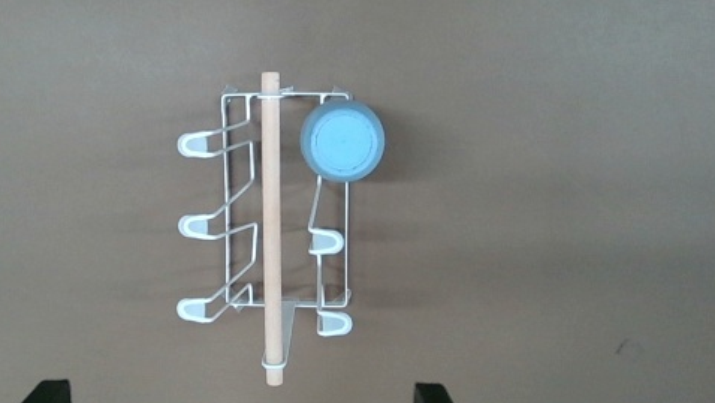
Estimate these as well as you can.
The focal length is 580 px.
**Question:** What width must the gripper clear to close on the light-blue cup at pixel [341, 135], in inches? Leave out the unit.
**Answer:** 2.6

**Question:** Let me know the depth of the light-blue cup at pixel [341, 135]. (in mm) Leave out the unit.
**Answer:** 450

